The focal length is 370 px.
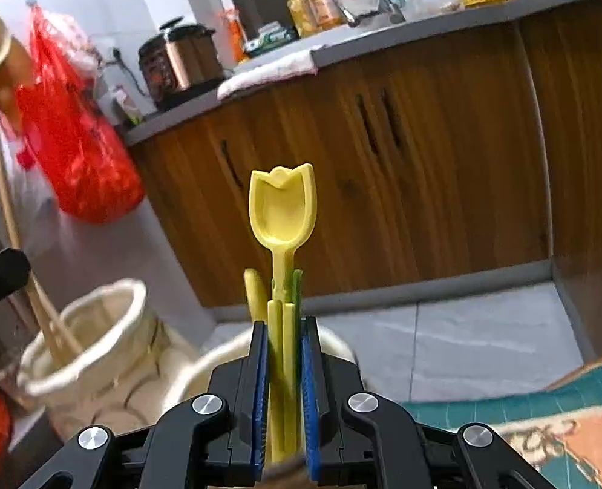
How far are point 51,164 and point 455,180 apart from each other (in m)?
1.002

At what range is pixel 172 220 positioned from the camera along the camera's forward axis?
3.964 feet

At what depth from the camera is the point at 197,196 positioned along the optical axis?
1128 mm

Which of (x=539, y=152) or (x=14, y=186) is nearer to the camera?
(x=14, y=186)

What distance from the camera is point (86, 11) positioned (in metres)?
0.980

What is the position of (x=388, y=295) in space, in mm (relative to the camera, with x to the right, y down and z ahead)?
(270, 158, 1126)

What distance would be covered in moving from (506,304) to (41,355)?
43.39 inches

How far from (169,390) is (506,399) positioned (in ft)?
0.681

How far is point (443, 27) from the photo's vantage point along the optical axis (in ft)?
2.299

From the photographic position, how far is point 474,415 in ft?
0.661

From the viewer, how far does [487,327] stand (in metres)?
0.922

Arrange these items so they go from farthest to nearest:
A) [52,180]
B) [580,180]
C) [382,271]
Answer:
[382,271], [52,180], [580,180]

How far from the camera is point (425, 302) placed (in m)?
1.113

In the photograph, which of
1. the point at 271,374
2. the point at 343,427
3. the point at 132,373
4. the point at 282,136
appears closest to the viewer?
the point at 343,427

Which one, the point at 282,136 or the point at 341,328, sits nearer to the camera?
the point at 282,136

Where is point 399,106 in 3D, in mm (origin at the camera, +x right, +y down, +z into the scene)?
(241, -334, 841)

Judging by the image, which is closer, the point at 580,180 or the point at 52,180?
the point at 580,180

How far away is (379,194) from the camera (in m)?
0.968

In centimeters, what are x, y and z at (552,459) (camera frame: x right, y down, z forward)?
(14.2, 12.0, 14.7)

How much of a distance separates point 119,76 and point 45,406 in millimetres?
1296

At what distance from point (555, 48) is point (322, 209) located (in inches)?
28.55

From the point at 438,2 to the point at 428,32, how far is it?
54.9 centimetres

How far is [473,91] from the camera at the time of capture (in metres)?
0.771
